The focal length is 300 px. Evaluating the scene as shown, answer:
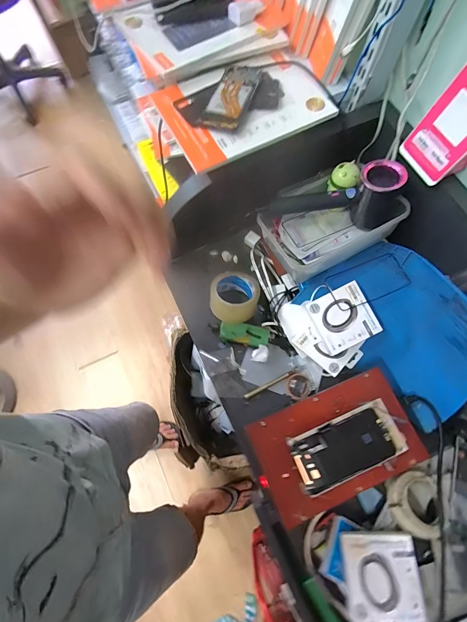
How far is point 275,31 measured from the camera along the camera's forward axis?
21.52 inches

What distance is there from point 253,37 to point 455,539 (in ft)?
2.993

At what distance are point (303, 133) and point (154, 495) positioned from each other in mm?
1312

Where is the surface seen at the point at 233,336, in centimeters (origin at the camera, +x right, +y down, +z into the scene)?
(0.0, 5.1, 61.3)

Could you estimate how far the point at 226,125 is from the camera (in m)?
0.494

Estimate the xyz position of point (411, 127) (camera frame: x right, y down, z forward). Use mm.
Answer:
(310, -320, 532)

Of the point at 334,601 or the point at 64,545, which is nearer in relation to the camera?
the point at 64,545

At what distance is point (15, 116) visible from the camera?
6.233 ft

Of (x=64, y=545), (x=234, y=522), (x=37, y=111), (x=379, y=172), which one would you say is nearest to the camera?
(x=64, y=545)

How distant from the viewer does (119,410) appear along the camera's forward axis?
74.4 cm

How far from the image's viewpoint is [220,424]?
3.954ft

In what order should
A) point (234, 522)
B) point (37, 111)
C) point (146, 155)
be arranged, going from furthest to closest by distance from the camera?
point (37, 111) > point (234, 522) > point (146, 155)

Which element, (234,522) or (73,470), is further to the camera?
(234,522)

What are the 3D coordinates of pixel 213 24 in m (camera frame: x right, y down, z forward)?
(-0.036, -0.530, 0.564)

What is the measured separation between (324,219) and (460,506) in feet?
1.816

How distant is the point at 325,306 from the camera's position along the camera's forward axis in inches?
22.24

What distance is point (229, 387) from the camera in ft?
2.000

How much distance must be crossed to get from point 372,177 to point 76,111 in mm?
2004

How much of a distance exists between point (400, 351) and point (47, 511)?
0.596 m

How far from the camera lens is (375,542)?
47.7 cm

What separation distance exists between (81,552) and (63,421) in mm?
241

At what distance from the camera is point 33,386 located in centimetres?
133.8
